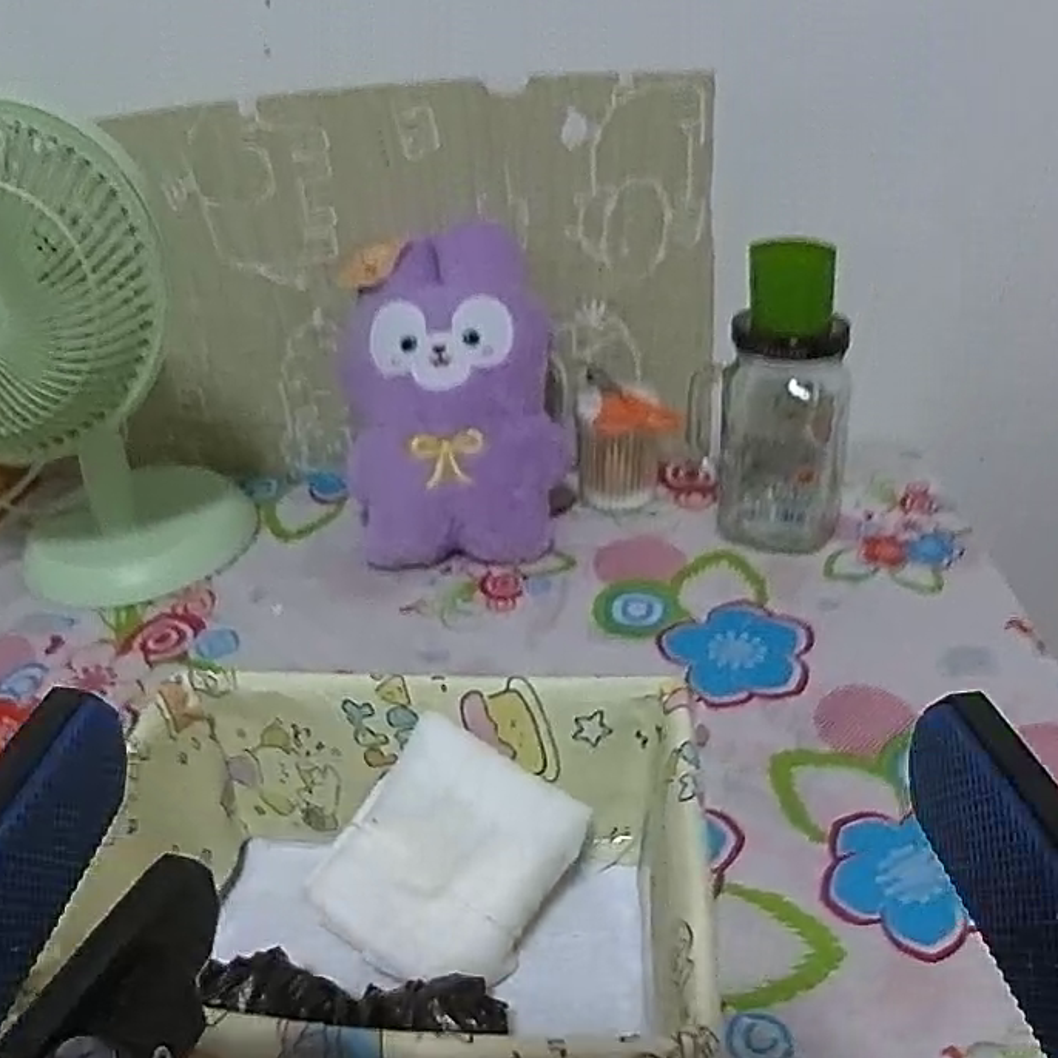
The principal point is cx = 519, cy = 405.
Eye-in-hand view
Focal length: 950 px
1. Relative to the camera, where is the purple plush bunny? Axes are x right, y down, z forward; units are inches.
(-1.3, 0.6, 22.1)
